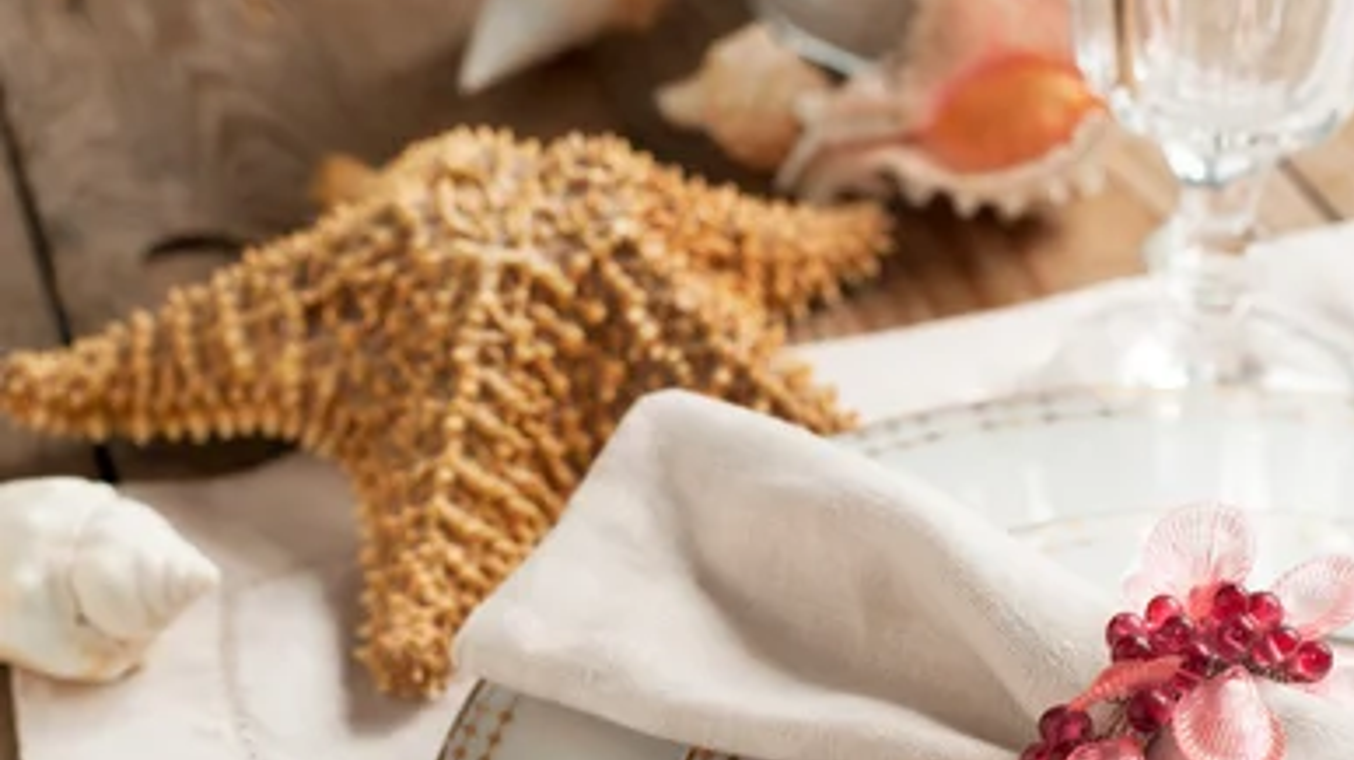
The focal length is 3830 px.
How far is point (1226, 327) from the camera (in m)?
0.826
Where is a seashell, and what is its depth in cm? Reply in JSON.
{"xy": [970, 78], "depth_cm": 86.0}
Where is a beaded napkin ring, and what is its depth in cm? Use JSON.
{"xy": [1117, 751], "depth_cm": 60.9}
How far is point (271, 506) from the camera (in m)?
0.791
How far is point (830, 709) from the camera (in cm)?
64.7
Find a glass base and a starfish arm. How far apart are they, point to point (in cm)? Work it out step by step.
Glass base: pixel (1208, 348), depth ≈ 82.4 cm
Starfish arm: pixel (551, 408), depth ≈ 76.0 cm
Gap in the image plane ≈ 13.9 cm
Depth gap = 82.4 − 76.0 = 6.4 cm
Straight-line distance = √(gap in the image plane² + depth gap²) = √(13.9² + 6.4²) = 15.3 cm
